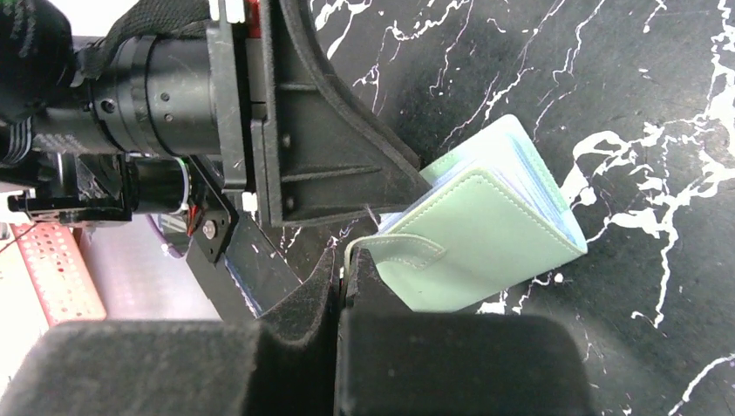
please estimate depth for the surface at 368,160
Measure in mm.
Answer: around 179 millimetres
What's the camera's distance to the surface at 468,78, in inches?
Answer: around 8.6 inches
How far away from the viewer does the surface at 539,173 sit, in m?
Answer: around 0.191 metres
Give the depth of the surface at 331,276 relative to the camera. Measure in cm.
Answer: around 10.7 centimetres
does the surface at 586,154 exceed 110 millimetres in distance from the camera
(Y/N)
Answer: Y
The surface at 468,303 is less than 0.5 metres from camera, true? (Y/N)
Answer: Y
